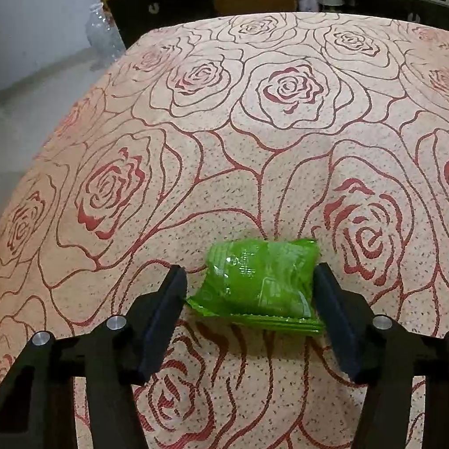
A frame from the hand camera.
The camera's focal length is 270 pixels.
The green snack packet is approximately 5 cm in width.
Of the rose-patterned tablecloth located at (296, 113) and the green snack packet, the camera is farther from the rose-patterned tablecloth.
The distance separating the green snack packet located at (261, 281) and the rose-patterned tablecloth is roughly 14 cm.
